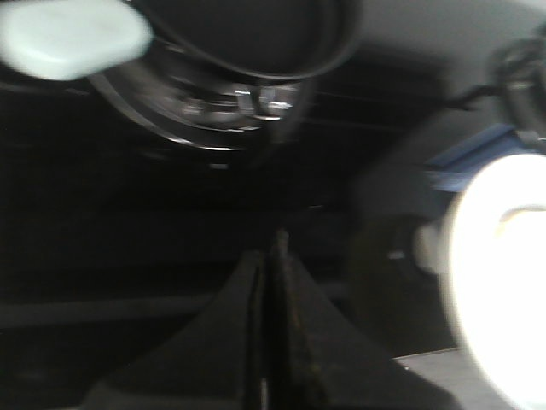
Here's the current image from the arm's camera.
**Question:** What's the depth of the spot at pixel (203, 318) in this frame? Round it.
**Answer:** 0.08 m

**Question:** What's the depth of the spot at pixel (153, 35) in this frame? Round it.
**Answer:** 0.25 m

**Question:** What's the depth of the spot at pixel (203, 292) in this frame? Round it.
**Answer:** 0.26 m

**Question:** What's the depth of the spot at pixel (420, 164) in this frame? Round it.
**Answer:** 0.37 m

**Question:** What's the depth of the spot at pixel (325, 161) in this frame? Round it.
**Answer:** 0.34 m

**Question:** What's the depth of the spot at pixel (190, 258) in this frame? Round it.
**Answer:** 0.27 m

